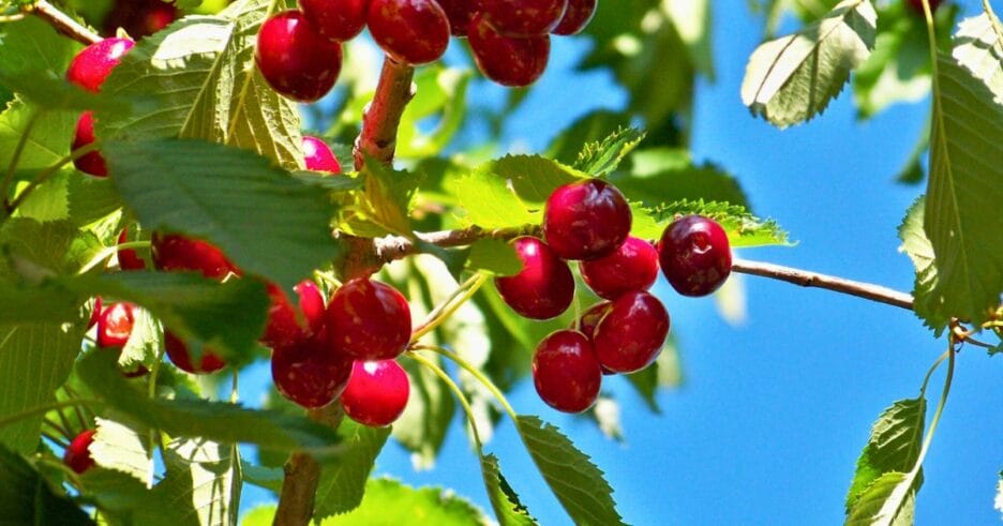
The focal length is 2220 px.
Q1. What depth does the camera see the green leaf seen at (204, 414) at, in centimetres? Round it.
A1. Approximately 43 cm.

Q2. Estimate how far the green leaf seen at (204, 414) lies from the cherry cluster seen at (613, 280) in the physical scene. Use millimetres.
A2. approx 167 mm

